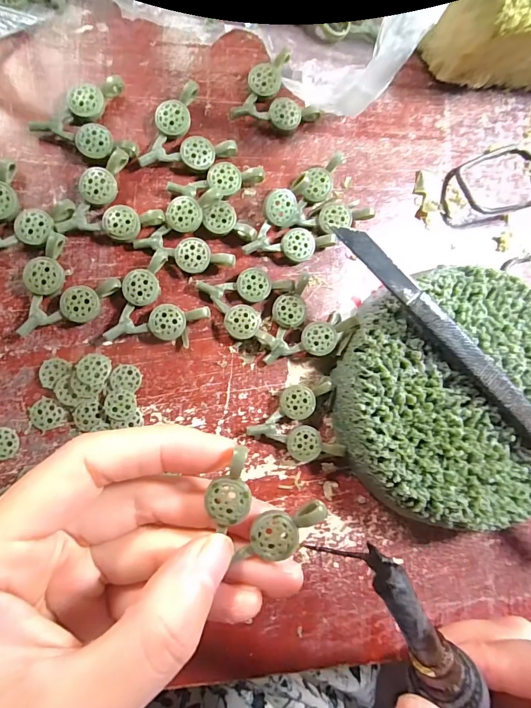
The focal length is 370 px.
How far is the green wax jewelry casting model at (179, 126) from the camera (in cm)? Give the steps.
Edge pixels: (137, 162), (236, 146)
True size: about 4.1 cm
Size in the image = sqrt((236 - 137)^2 + (162 - 146)^2) = 100 px
Distance = focal length * true size / size in the image = 370 * 4.1 / 100 = 15.2 cm
